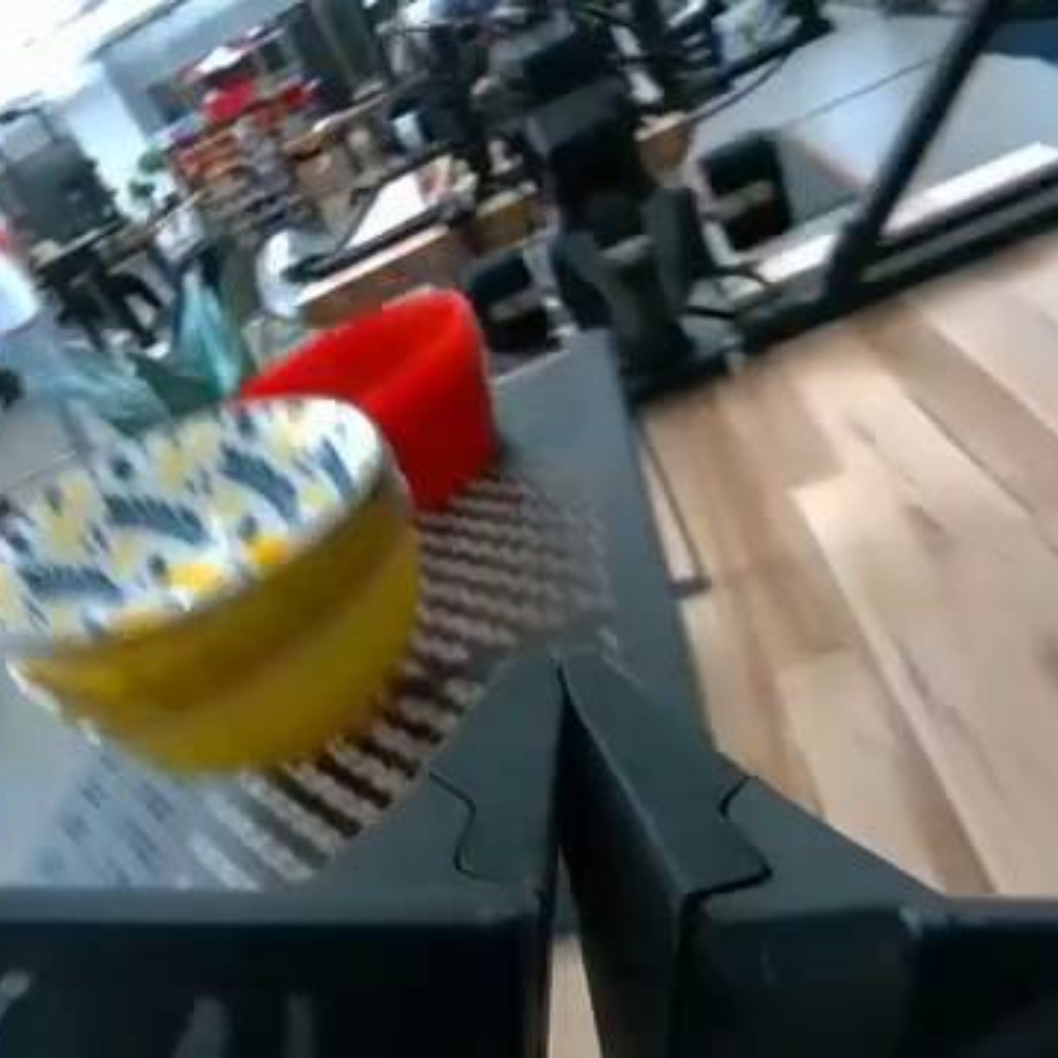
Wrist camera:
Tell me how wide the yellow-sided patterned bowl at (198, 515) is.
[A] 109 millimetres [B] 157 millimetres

A

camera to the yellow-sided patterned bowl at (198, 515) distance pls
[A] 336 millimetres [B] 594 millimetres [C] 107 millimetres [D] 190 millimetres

A

